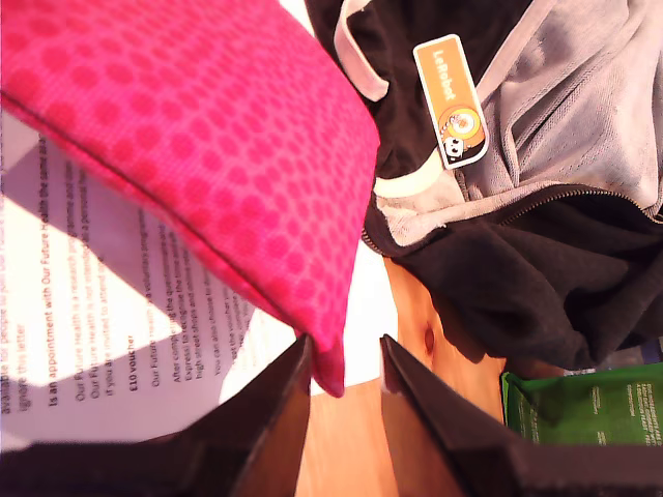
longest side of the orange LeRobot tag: 10 cm
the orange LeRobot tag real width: 4 cm
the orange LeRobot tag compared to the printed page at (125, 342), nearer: the printed page
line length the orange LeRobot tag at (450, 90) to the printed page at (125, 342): 29 cm
